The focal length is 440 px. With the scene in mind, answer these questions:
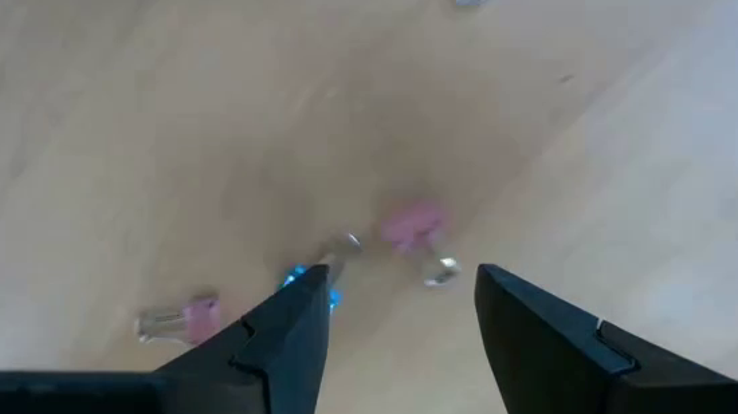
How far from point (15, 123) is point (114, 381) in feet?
0.33

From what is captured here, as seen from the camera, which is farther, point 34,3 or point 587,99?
point 587,99

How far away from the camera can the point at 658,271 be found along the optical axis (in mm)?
134

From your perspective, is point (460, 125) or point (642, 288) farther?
point (642, 288)

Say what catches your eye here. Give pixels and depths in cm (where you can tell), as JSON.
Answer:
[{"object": "blue clip", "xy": [334, 298]}, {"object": "pink clip", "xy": [415, 225], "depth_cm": 12.2}]

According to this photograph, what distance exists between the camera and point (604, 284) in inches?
5.27

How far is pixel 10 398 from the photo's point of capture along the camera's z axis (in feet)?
0.11

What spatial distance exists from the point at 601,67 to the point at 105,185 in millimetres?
133

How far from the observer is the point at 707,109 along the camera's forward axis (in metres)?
0.12

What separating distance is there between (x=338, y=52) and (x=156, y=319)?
8.9cm

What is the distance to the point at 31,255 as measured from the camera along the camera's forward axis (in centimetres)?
11.2

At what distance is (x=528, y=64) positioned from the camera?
0.371 ft

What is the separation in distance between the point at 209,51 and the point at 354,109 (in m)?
0.04

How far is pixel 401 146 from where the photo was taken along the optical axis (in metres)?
0.12

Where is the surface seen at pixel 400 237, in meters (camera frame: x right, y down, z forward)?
(0.009, 0.009, 0.122)

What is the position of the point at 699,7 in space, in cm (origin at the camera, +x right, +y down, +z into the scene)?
(8.5, -5.1, 11.4)

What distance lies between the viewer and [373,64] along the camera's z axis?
10.9 centimetres
